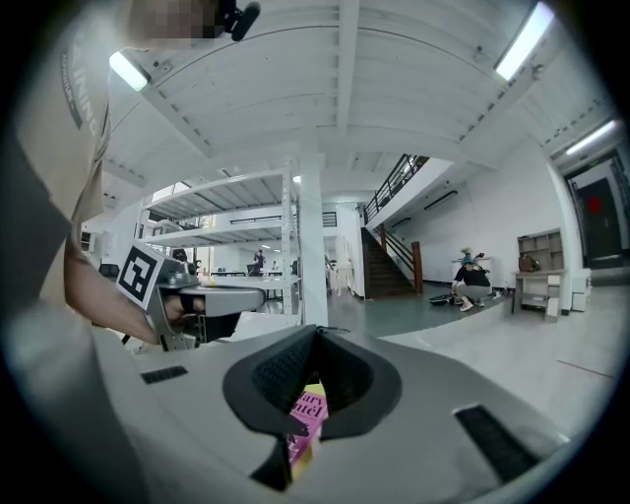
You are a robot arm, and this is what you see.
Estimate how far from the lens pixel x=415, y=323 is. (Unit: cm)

165 cm

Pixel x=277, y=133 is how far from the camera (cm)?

170 cm

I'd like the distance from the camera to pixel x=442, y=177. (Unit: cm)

229 cm

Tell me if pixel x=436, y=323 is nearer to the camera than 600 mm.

no

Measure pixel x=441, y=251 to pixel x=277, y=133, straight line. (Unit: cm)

498 cm

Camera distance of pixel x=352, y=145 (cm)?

170 cm

